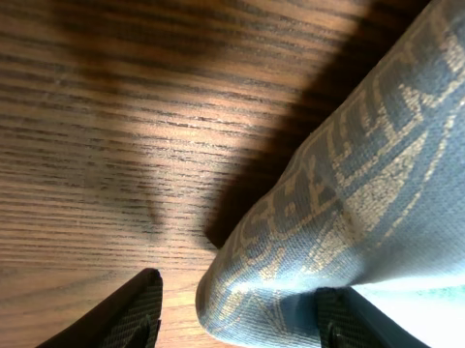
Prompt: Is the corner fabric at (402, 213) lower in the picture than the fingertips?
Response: no

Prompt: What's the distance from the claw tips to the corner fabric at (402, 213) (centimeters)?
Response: approximately 5.1 centimeters

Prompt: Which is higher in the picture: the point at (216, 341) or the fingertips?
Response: the fingertips

